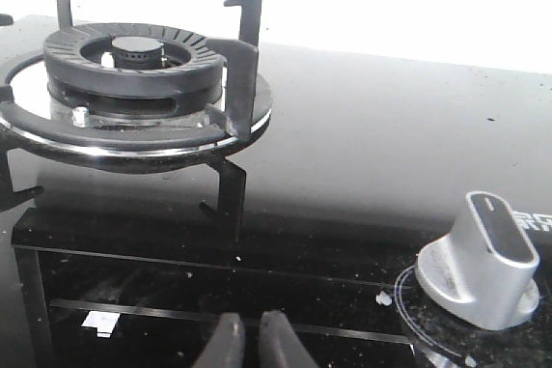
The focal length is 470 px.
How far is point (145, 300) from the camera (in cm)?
18.3
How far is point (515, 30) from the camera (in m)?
0.561
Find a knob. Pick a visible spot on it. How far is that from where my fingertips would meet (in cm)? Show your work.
Where the fingertips would meet: at (252, 347), depth: about 11.6 cm
Knob: at (478, 269), depth: about 15.7 cm
Forward = object depth - fingertip depth = 15.7 - 11.6 = 4.1 cm
Right of the fingertips: about 7.4 cm
Down from the fingertips: about -1.4 cm
Distance = sqrt(forward^2 + right^2 + down^2) = sqrt(4.1^2 + 7.4^2 + (-1.4)^2) = 8.6 cm
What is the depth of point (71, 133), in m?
0.256
